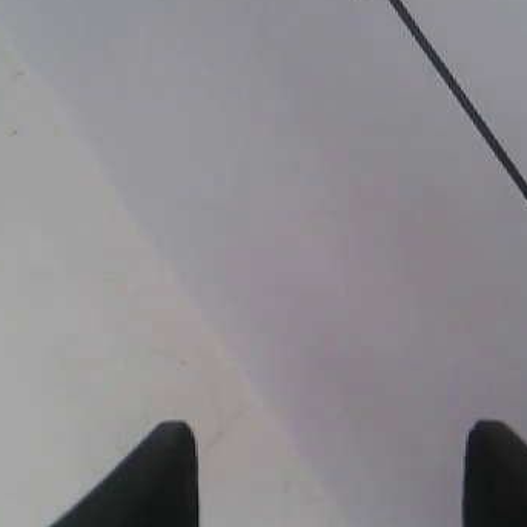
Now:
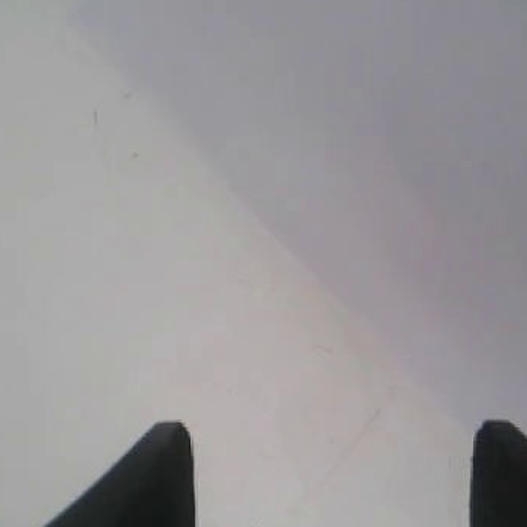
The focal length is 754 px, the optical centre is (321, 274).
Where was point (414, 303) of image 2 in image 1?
[276, 326]
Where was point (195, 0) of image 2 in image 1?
[110, 5]
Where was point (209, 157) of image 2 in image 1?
[96, 151]
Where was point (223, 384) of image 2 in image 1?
[64, 381]
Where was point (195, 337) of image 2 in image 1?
[43, 327]
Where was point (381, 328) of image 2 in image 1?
[241, 345]
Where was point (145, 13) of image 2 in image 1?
[55, 2]
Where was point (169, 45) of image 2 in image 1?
[75, 38]
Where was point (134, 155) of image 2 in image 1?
[14, 132]
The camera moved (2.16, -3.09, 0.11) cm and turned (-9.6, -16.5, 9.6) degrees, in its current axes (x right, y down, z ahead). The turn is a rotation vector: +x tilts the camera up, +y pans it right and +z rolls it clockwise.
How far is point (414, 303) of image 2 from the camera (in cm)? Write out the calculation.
Match in image 1: (276, 326)
Lens distortion: small
Without the rotation = (276, 326) rotated by (9.6, 16.5, -9.6) degrees = (495, 187)
Disparity in y = 187 − 303 = -116 px
Pixels from centre = 187 − 274 = -87 px
Depth = (focal length × move down − pixels from centre × move ahead) ÷ disparity = (754 × (-3.09) − (-87) × 0.11) ÷ (-116) = (-2329.86 − (-9.57)) ÷ (-116) = -2320.29 ÷ (-116) = 20.0 cm
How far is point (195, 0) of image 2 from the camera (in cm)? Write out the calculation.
Match in image 1: (110, 5)
Lens distortion: small
Without the rotation = (110, 5) rotated by (9.6, 16.5, -9.6) degrees = (272, -108)
Disparity in y = -108 − 0 = -108 px
Pixels from centre = -108 − 274 = -382 px
Depth = (focal length × move down − pixels from centre × move ahead) ÷ disparity = (754 × (-3.09) − (-382) × 0.11) ÷ (-108) = (-2329.86 − (-42.02)) ÷ (-108) = -2287.84 ÷ (-108) = 21.2 cm
